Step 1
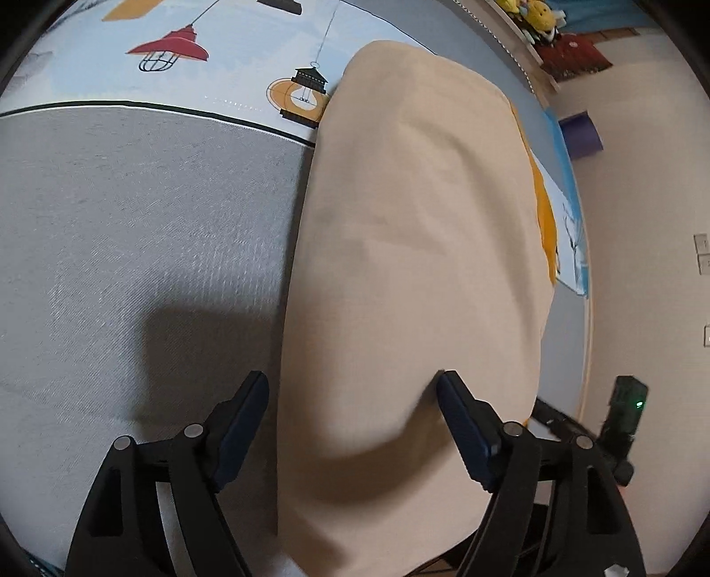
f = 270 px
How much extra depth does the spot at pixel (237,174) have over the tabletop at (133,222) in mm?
About 34 millimeters.

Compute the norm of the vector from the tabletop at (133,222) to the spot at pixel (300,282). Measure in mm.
About 98 millimeters.

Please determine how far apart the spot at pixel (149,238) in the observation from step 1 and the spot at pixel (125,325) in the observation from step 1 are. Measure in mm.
Looks like 46 millimeters.

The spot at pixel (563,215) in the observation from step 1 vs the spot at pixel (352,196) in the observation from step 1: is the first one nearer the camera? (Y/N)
N.

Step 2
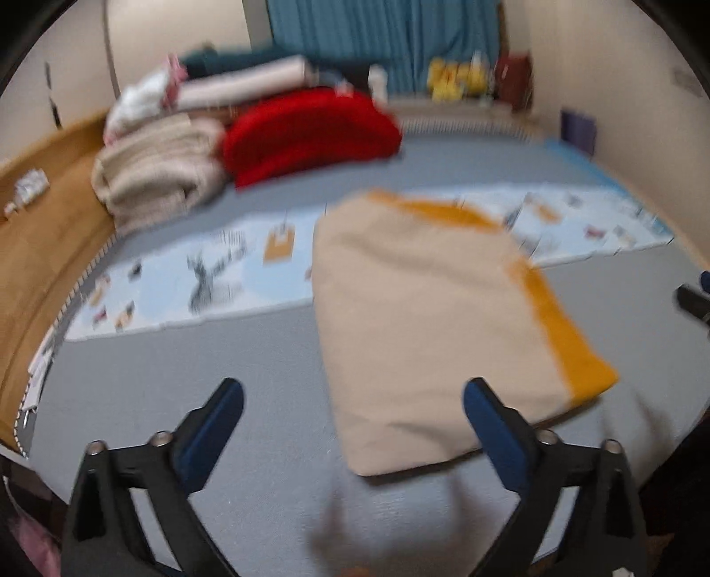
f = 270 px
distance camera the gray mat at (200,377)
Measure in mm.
I'd estimate 325 millimeters.

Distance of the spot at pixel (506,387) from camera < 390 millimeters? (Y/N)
Y.

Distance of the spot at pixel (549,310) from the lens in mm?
That's 252 millimeters.

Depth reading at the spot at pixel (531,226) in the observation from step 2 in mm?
The camera is 464 millimeters from the spot at pixel (531,226) in the observation from step 2.

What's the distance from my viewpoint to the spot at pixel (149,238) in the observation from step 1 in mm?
The spot at pixel (149,238) in the observation from step 1 sits about 111 millimeters away.

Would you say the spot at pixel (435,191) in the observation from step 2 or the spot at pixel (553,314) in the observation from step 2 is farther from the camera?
Farther: the spot at pixel (435,191) in the observation from step 2

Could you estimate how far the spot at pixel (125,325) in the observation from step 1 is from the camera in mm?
About 102 millimeters.

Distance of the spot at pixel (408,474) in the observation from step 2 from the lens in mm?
The depth is 218 millimeters.

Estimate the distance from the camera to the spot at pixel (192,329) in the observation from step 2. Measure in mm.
It's about 393 millimeters away.

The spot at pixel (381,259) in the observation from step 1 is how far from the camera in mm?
Depth: 114 millimeters.

